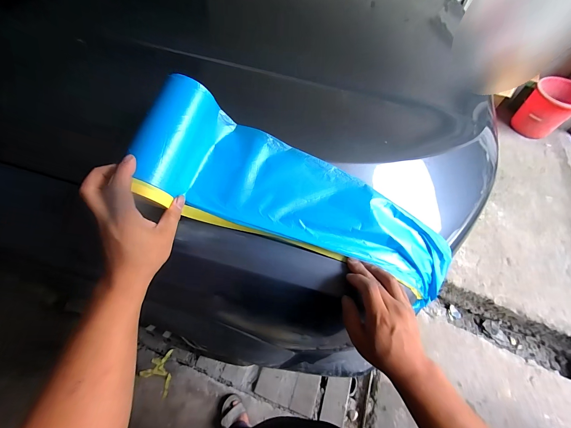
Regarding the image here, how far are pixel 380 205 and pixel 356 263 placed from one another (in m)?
0.096

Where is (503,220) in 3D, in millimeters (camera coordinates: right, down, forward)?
(1434, 40, 1723)

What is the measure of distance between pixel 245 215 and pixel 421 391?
11.76 inches

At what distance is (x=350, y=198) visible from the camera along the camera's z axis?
15.51 inches

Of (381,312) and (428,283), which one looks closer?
(381,312)

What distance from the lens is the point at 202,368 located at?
1.184 metres

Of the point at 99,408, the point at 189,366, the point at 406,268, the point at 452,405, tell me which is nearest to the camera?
the point at 99,408

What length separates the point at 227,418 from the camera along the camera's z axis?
3.358 feet

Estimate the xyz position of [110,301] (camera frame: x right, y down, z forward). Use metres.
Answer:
(-0.192, 0.096, 0.287)

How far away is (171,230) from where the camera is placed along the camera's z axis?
1.087 feet

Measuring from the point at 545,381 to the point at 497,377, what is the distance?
0.225 meters

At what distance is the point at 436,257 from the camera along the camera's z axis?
418mm

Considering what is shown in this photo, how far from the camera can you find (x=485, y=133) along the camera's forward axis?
570 mm

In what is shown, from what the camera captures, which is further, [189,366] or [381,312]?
[189,366]

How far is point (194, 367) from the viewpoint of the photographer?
1179mm

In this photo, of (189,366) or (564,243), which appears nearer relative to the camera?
(189,366)

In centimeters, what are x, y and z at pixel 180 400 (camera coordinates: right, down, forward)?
(-43.5, 77.3, 108.6)

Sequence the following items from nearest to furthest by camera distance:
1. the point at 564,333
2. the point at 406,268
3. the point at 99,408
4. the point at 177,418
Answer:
the point at 99,408 < the point at 406,268 < the point at 177,418 < the point at 564,333

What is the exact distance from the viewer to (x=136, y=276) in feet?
0.975

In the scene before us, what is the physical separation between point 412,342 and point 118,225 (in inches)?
14.43

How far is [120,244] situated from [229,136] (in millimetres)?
208

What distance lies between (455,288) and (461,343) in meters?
0.314

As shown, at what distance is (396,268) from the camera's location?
38.3 cm
